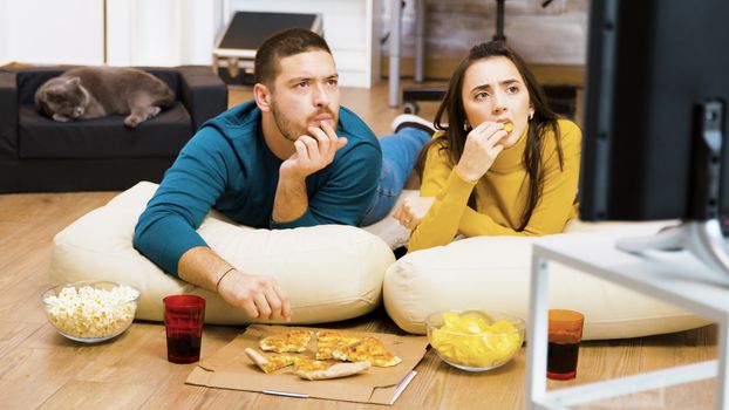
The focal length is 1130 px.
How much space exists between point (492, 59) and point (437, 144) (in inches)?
10.9

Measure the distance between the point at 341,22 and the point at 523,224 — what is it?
380 centimetres

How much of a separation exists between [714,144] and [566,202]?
142cm

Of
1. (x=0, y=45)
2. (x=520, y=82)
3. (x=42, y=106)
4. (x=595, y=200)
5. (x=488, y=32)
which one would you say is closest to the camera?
(x=595, y=200)

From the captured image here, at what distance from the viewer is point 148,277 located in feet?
8.51

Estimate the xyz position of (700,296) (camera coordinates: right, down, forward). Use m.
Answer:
(0.38, 0.10, 1.27)

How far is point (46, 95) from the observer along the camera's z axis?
3.99 meters

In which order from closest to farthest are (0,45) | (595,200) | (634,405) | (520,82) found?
(595,200), (634,405), (520,82), (0,45)

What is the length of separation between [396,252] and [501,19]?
2.65 m

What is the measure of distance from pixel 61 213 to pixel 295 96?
4.28 feet

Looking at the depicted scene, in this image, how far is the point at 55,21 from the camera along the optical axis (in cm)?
562

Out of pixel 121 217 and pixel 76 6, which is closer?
pixel 121 217

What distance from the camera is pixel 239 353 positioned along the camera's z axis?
2.40 meters

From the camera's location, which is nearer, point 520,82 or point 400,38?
point 520,82

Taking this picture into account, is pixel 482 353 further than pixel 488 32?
No

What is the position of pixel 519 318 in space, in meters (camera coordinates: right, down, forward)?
(0.34, 0.24, 2.45)

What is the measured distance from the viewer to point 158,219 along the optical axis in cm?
262

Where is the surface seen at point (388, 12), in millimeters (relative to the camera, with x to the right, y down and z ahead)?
(140, -1125, 6590)

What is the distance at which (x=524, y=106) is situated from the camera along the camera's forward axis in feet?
8.79

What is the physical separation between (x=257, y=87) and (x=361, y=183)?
0.36m

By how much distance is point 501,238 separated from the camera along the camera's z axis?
2.63m

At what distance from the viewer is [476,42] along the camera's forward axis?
6.58 m

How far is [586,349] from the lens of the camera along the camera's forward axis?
8.23 ft
